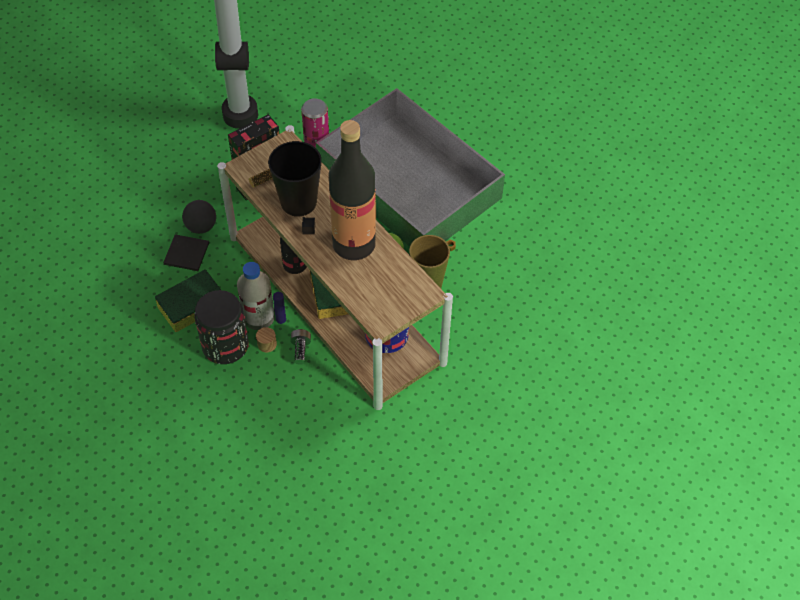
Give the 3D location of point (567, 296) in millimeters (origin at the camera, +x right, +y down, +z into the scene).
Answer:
(323, -7, 2345)

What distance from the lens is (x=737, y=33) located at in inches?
108.21

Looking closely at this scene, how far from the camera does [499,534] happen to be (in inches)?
81.58

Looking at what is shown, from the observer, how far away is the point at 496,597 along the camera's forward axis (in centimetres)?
201.1

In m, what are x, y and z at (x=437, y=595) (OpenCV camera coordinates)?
(0.062, 0.489, 2.011)

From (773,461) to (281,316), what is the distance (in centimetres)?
92.9

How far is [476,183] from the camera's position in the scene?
2494 millimetres

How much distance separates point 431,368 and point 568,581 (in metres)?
0.462

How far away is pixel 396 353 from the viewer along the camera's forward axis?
225.1cm

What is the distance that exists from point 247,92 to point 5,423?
83.5 centimetres

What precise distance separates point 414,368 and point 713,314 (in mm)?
588

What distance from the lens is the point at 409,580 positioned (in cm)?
202.5

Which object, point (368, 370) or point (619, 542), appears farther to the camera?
point (368, 370)

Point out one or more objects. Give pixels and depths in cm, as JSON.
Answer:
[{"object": "can", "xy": [314, 120], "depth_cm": 242.5}]

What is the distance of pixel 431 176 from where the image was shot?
98.56 inches

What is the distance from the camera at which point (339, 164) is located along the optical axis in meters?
1.942

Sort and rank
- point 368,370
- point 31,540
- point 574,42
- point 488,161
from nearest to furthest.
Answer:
point 31,540 < point 368,370 < point 488,161 < point 574,42

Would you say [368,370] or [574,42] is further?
[574,42]
